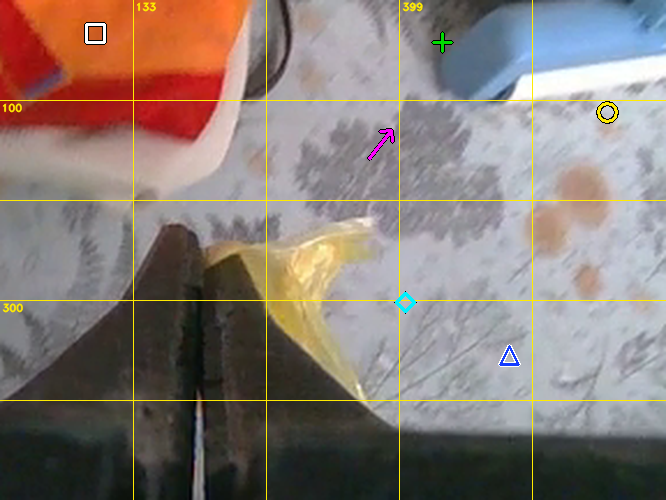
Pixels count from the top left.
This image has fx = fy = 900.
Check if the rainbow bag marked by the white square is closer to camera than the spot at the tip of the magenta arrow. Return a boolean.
true
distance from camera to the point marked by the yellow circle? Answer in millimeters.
611
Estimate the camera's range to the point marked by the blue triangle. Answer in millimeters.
533
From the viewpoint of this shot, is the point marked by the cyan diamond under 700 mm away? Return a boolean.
true
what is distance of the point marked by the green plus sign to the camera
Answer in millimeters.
556
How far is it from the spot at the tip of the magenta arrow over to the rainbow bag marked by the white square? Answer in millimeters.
195
